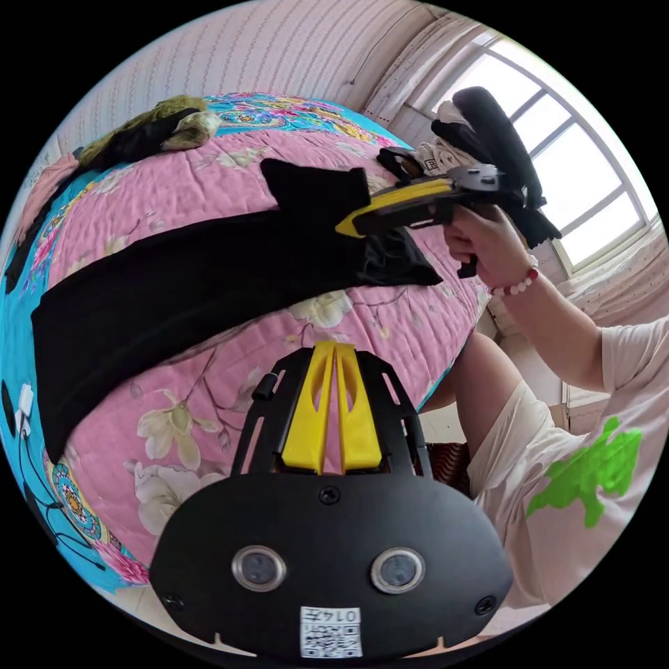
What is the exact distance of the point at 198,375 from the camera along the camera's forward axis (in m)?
0.190

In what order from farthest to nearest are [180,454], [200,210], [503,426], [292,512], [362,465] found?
[503,426] → [200,210] → [180,454] → [362,465] → [292,512]

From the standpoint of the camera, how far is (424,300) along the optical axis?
1.252 feet

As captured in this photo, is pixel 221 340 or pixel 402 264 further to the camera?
pixel 402 264

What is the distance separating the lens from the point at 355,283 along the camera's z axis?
1.007 feet

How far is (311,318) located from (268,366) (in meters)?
0.087

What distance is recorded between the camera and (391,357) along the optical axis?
1.007ft

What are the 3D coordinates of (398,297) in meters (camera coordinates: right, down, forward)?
(0.112, -0.082, 0.352)

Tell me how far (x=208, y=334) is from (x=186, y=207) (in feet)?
0.884

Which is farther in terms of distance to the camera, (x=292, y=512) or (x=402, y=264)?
(x=402, y=264)

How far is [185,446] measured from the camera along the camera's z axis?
158mm

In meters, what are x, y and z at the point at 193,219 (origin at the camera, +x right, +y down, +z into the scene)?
(-0.249, -0.209, 0.244)

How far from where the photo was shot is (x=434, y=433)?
41.24 inches

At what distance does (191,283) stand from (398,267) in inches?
14.13

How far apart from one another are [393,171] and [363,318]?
2.377 feet

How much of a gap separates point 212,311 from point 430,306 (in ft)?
1.281

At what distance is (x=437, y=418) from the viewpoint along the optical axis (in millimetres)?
1086

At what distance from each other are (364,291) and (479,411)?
44.4 cm

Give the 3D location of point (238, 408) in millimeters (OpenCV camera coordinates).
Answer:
(-113, 76, 199)

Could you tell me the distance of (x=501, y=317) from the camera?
1.735 meters

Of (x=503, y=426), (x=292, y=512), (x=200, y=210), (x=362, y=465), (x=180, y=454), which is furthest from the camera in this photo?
(x=503, y=426)

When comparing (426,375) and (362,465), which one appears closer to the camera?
(362,465)

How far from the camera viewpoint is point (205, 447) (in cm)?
16.9
